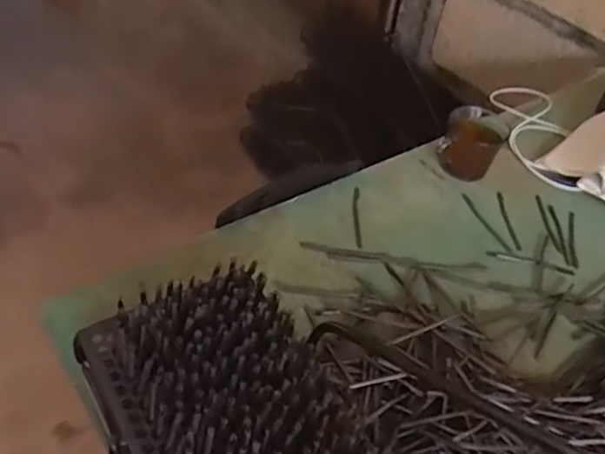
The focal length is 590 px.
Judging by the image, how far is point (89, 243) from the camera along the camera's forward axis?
1.355 meters

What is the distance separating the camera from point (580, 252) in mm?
686

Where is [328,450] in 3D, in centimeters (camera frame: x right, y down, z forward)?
(1.5, 13.4, 35.3)

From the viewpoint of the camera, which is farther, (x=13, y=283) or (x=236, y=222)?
(x=13, y=283)

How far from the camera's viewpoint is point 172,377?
37.6 cm

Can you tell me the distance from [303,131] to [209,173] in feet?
1.028

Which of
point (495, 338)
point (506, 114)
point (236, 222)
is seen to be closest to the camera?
point (495, 338)

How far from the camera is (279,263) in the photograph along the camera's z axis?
0.610m

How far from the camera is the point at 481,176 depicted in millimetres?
758

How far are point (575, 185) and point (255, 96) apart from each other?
96.6cm

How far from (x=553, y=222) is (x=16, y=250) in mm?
1079

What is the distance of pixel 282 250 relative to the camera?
621 millimetres

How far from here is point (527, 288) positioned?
0.626 metres

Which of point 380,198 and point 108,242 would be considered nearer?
point 380,198

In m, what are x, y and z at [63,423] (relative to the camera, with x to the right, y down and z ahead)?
(-0.427, 0.351, 1.051)

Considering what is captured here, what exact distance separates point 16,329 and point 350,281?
0.935 metres

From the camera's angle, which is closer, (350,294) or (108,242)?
(350,294)

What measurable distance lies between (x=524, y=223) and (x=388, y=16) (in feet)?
2.746

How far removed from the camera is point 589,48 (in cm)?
120.5

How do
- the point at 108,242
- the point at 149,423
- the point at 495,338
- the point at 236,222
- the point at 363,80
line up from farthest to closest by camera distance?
the point at 363,80 > the point at 108,242 > the point at 236,222 > the point at 495,338 > the point at 149,423

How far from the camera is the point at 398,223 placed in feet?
2.189

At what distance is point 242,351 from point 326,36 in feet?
4.488

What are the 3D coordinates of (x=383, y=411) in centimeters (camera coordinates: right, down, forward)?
(6.7, 15.2, 48.5)
